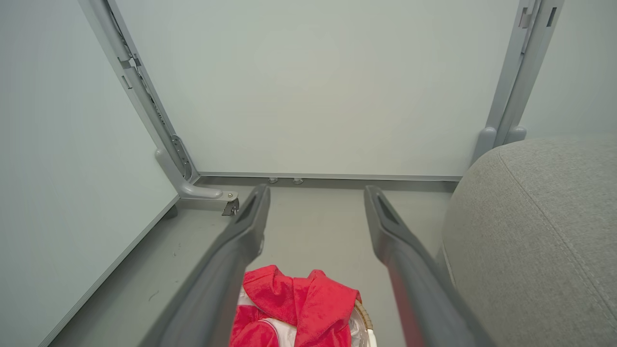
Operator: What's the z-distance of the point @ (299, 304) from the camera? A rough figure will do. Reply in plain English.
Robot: About 15 in from the camera.
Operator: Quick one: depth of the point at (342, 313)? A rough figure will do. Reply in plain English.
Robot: The camera is 14 in from the point at (342, 313).
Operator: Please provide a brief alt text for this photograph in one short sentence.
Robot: A robot gripper points toward a pale floor enclosed by light panels, with red and white fabric below and a grey upholstered item to the right.
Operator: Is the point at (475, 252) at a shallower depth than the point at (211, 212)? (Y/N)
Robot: Y
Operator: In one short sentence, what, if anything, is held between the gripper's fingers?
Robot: The gripper's fingers are open and nothing is held between them.
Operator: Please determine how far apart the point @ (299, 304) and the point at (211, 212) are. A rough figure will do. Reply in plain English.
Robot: About 20 in, straight-line.
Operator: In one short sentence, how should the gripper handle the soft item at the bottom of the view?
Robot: It should pinch a raised fold of the fabric gently and lift slowly to avoid snagging it on anything nearby.
